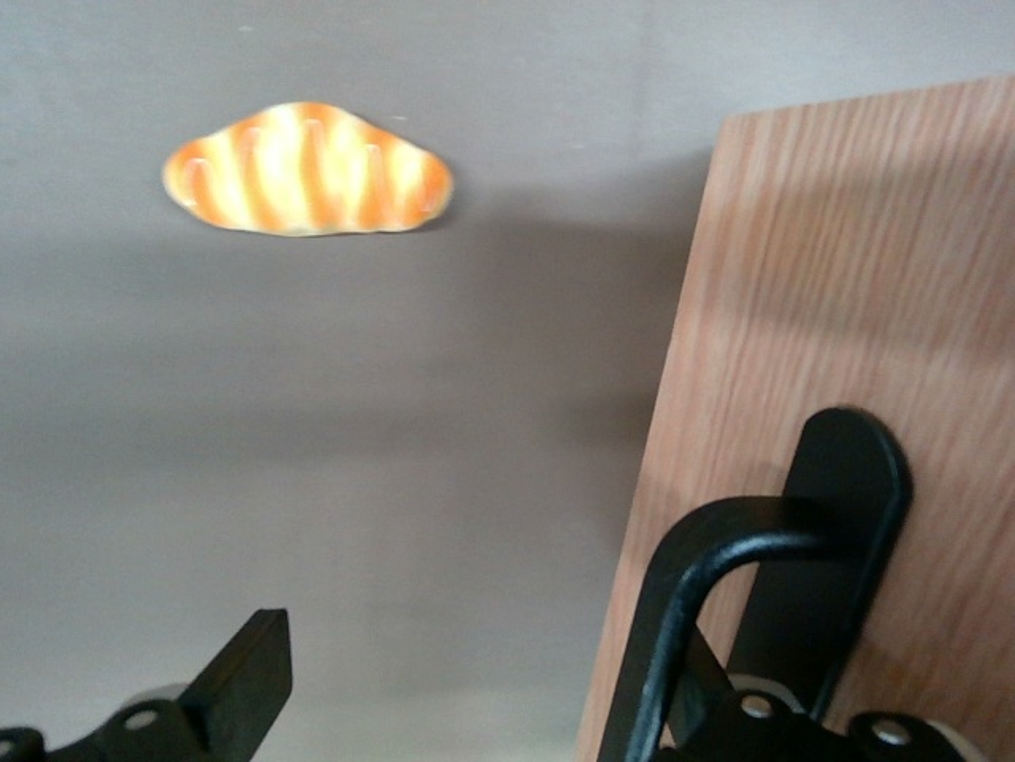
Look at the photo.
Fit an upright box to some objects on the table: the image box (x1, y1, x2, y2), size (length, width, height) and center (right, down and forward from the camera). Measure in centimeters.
- toy bread loaf: [163, 102, 454, 237]; [13.6, 5.9, 3.7]; [-9.7, -10.5, 30.9] cm

